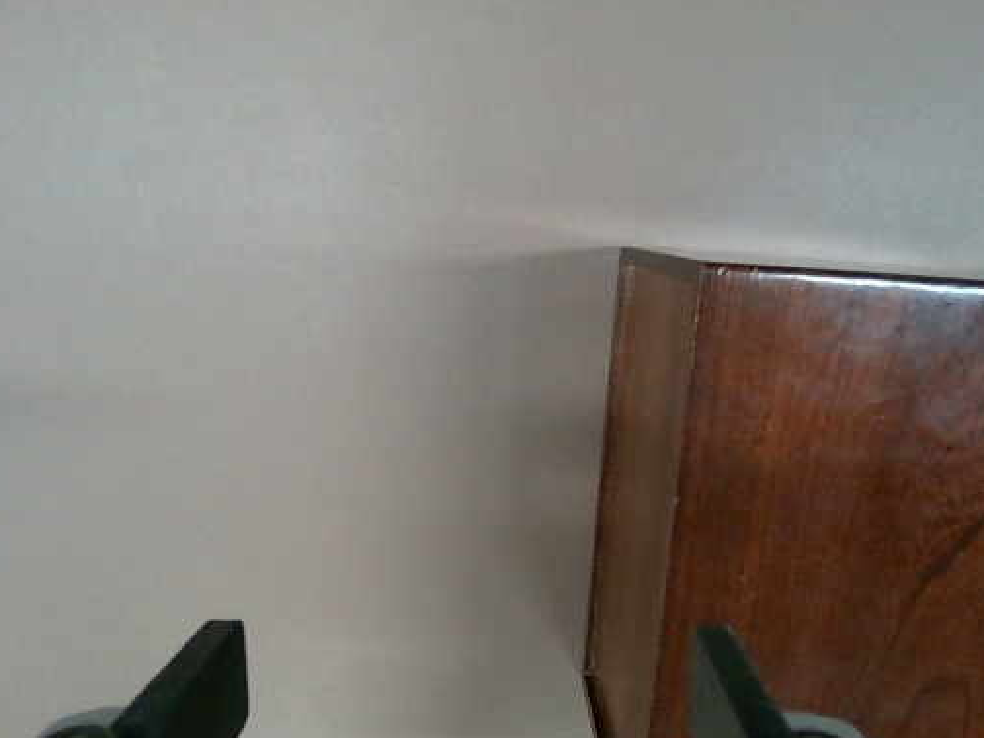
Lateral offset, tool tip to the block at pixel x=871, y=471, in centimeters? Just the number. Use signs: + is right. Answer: +18.1
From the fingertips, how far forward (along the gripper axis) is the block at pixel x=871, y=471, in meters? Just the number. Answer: 0.199
